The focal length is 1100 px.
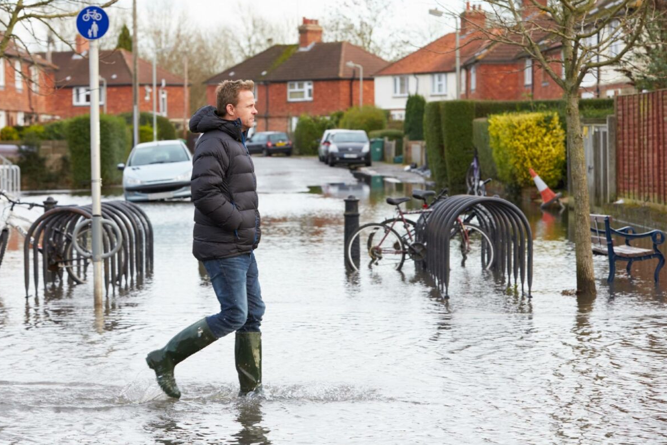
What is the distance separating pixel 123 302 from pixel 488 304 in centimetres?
359

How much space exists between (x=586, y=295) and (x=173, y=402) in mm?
5511

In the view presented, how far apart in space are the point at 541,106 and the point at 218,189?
24471 mm

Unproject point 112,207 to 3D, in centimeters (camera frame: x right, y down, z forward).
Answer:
(-255, -18, 1270)

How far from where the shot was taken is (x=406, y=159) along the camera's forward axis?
52.5 m

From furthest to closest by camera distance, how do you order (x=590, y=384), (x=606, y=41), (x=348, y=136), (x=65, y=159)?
1. (x=348, y=136)
2. (x=65, y=159)
3. (x=606, y=41)
4. (x=590, y=384)

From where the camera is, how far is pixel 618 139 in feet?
68.5

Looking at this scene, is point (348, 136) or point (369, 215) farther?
point (348, 136)

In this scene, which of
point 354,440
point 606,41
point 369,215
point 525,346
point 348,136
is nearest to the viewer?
point 354,440

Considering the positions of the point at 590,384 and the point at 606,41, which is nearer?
the point at 590,384

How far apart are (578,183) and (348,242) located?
3.40 m

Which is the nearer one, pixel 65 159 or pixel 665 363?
pixel 665 363

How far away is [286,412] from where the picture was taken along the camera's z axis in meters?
6.50

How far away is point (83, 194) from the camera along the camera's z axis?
3212cm

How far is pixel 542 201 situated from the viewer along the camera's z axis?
24.1 meters

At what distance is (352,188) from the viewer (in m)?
33.3

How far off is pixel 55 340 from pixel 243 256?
2.74m

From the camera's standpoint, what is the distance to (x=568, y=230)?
60.2 feet

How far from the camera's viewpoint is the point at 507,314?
32.7ft

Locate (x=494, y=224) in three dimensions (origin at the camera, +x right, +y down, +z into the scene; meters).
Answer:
(1.97, 0.03, 13.49)

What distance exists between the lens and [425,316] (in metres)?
9.93

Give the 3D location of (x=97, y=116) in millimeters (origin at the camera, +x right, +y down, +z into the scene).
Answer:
(-2244, -1009, 10482)

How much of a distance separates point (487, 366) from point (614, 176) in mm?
14029
